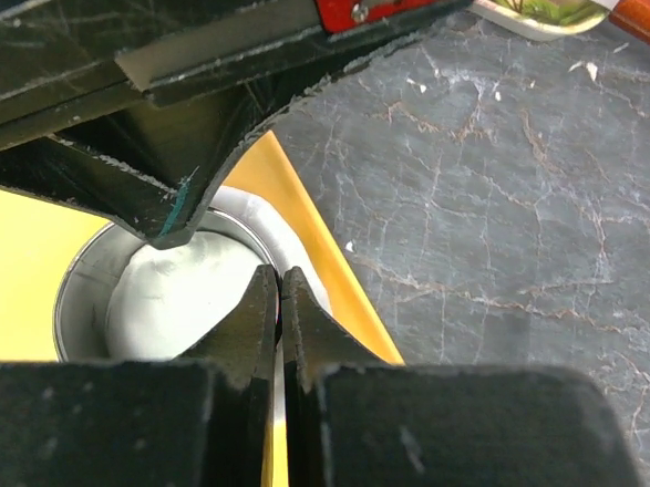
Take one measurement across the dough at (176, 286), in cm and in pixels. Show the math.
True size: about 5.8 cm
Endpoints: (110, 353), (227, 237)
Apparent size = sqrt((227 - 110)^2 + (353 - 237)^2) = 165 px
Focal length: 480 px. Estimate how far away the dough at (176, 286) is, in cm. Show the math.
Distance = focal length * true size / apparent size = 480 * 5.8 / 165 = 16.9 cm
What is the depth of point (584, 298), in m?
0.18
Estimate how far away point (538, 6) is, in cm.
20.1
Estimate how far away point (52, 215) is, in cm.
19.1
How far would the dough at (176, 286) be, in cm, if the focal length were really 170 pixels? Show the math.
Distance = focal length * true size / apparent size = 170 * 5.8 / 165 = 6.0 cm
